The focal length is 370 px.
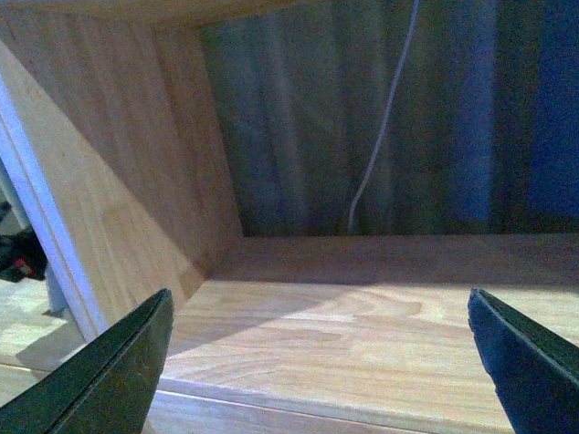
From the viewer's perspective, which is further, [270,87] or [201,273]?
[270,87]

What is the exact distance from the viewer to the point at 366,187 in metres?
0.634

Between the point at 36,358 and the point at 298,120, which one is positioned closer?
the point at 36,358

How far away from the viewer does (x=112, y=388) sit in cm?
7.1

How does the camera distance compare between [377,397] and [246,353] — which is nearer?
[377,397]

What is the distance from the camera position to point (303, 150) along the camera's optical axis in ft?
2.140

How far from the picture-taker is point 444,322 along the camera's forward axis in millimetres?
361

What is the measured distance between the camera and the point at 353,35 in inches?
21.70

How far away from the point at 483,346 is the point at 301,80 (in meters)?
0.575

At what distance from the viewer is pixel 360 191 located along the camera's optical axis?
0.640 m

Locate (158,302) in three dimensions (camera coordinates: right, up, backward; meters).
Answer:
(-0.033, -0.021, -0.091)

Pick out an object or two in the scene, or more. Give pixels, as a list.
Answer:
- thin white cable (381, 136)

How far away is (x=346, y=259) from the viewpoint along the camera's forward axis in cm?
51.2

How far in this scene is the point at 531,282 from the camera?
0.400m

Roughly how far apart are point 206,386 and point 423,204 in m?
0.452

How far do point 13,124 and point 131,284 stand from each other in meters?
0.176

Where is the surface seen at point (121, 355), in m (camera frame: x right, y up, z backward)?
(-0.034, -0.028, -0.074)

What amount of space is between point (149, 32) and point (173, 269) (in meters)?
0.274
